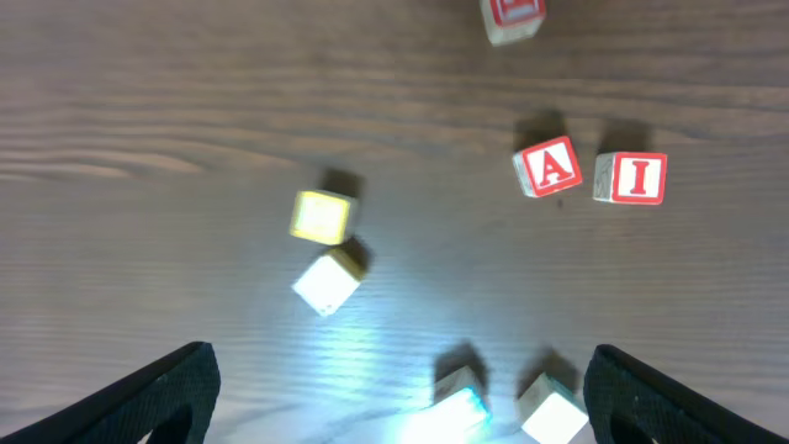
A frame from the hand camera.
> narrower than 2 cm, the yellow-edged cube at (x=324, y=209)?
no
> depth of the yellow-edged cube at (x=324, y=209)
25.7 cm
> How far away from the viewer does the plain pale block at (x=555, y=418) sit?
25.5 cm
